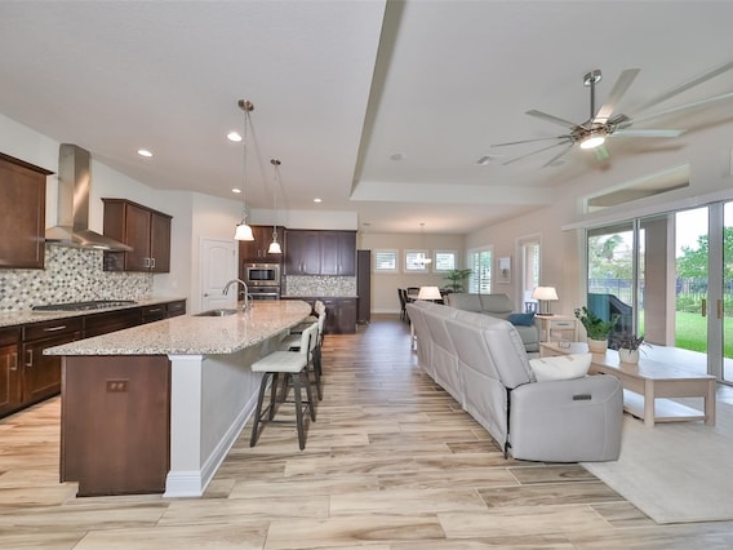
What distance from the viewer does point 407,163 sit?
191 inches

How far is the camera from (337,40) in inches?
76.6

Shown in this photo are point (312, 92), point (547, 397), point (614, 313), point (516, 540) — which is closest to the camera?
point (516, 540)

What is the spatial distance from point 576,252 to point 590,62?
165 inches

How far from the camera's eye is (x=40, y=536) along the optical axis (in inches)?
54.9

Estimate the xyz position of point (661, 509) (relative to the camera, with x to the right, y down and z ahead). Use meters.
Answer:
(1.62, 1.29, 1.70)

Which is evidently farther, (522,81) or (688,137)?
(688,137)

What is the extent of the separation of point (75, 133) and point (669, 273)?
7861 mm

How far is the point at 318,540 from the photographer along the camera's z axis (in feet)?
4.75

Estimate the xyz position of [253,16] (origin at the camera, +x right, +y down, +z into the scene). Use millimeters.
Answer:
(-689, -1565, 1761)

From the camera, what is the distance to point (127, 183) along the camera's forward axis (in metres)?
4.63

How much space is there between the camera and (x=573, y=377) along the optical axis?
2.14 metres

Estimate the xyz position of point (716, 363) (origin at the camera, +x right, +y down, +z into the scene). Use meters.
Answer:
(4.26, 1.08, 3.81)

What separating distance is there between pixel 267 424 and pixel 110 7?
304cm

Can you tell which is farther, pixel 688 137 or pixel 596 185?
pixel 596 185

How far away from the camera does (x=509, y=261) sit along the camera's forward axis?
8136 mm

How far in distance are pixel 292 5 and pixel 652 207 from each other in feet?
17.4

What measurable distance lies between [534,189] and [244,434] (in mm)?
6755

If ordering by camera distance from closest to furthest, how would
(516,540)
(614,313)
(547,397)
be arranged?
(516,540) → (547,397) → (614,313)

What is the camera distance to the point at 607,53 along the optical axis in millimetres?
2498

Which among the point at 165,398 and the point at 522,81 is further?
the point at 522,81

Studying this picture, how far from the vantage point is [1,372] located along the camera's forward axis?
7.74ft

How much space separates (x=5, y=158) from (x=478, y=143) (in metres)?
5.12
